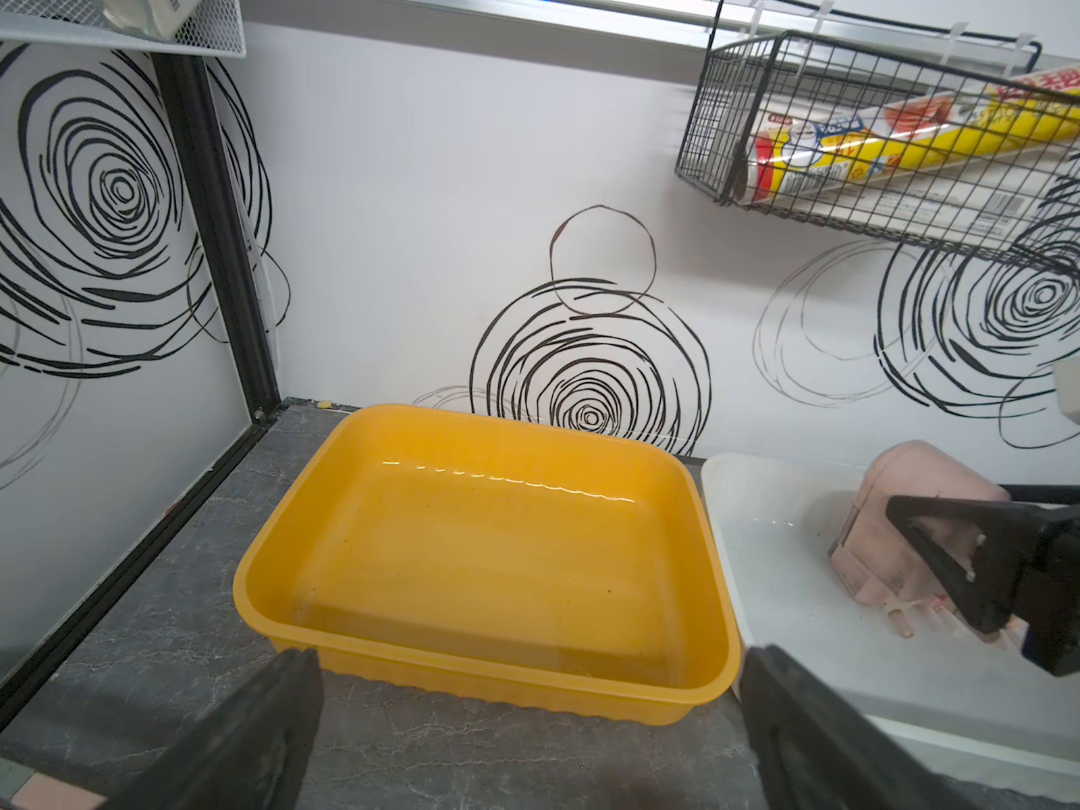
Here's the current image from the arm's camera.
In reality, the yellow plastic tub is 0.242 meters wide.
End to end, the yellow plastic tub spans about 0.351 meters.
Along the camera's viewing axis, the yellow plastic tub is 0.422 meters out.
